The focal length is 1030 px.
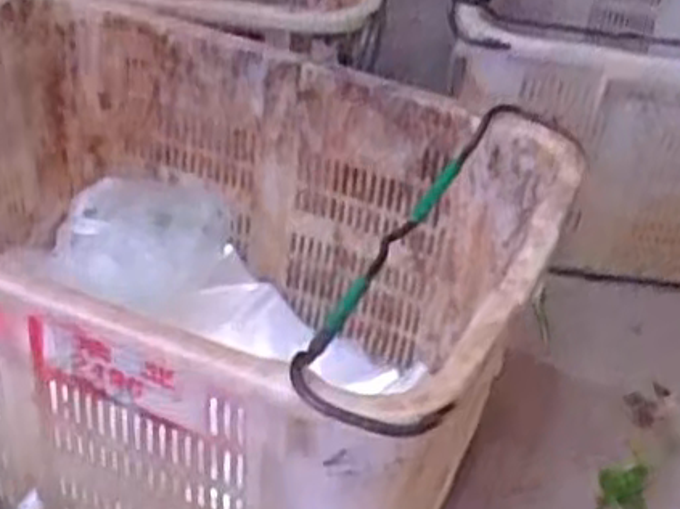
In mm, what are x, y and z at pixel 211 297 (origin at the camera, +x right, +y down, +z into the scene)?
(-144, 49, 1170)

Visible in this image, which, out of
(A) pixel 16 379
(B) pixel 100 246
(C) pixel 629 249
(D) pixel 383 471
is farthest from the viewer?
(C) pixel 629 249

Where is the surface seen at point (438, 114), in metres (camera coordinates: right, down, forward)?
(0.100, -0.141, 1.042)

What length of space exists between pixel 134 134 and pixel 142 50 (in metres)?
0.116

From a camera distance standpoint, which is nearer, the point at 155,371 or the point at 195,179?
the point at 155,371

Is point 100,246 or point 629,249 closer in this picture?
point 100,246

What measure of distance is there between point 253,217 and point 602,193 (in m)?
0.429

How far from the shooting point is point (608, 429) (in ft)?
3.901

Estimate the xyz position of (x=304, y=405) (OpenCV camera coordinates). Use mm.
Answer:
(-23, 99, 677)

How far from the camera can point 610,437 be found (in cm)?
118.0

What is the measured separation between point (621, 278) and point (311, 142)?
0.503 metres

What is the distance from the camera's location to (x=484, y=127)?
38.81 inches

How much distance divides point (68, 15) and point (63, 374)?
46.0 cm

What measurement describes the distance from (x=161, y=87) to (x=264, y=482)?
52.7cm

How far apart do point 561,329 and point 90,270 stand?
0.595 meters

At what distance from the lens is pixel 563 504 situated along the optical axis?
1.086 meters

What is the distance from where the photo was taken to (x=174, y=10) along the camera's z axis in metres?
1.073

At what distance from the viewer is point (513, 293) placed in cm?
78.5

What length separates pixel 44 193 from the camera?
3.930 ft

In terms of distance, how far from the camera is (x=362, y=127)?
3.530 feet

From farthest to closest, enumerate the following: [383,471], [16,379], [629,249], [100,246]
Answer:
1. [629,249]
2. [100,246]
3. [16,379]
4. [383,471]

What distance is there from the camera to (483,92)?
120.9 cm

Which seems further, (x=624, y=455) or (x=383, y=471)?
(x=624, y=455)
